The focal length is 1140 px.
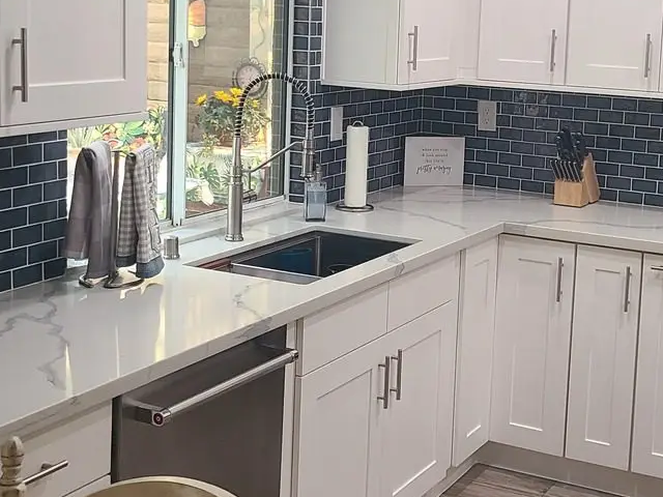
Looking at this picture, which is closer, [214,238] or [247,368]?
[247,368]

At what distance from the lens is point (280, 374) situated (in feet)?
8.82

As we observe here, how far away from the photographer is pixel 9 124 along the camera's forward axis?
7.41 ft

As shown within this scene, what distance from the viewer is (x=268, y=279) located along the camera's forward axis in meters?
2.97

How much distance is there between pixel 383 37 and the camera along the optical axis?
3.65 metres

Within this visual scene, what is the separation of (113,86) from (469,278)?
1479 mm

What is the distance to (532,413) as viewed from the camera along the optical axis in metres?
3.81

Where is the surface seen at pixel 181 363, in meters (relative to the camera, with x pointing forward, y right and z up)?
(2.32, -0.29, -0.22)

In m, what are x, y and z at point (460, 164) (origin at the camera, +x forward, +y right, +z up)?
(4.39, 0.50, 0.33)

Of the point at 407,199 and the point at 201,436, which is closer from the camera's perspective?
the point at 201,436

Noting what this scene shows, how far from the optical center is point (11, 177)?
2.69 m

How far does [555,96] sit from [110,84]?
2170mm

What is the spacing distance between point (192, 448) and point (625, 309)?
5.47 feet

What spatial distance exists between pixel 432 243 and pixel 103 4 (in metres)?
1.31

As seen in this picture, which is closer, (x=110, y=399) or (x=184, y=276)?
(x=110, y=399)

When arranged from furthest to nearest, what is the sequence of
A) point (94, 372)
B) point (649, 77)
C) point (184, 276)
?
point (649, 77) > point (184, 276) > point (94, 372)

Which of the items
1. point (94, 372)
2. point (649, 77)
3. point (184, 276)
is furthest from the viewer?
point (649, 77)

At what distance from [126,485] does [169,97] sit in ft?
6.15

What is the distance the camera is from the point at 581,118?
13.7 ft

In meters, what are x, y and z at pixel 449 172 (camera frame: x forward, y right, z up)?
(4.38, 0.45, 0.29)

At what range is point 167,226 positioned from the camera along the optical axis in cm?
329

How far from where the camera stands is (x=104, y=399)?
214 centimetres

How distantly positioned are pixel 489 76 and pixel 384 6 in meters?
0.54
